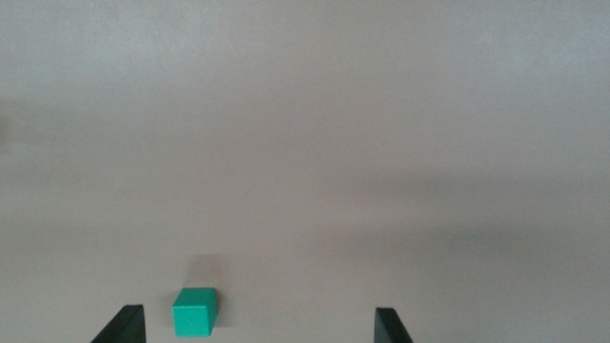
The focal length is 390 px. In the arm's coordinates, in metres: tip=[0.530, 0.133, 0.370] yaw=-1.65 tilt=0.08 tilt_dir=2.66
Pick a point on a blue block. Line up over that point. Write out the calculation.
Blue block: at (197, 305)
Where the gripper would land: (288, 166)
Gap right in the picture ≈ -0.125 m
Gap up in the picture ≈ -0.183 m
Picture right, in the arm's axes = (cos(yaw), sin(yaw)) = (cos(-1.65), sin(-1.65)) = (-0.079, -0.997)
Picture up, in the arm's axes = (-sin(yaw), cos(yaw)) = (0.997, -0.079)
Move = gap right · picture right + gap up · picture up = -0.125 · (-0.079, -0.997) + (-0.183) · (0.997, -0.079) = (-0.173, 0.139) m
Target = tip + move = (0.530, 0.133) + (-0.173, 0.139) = (0.357, 0.272) m
Distance to move = √((-0.173)² + 0.139²) = 0.222 m
Lined up before moving (within 0.02 m)? 0.222 ≥ 0.02, so no
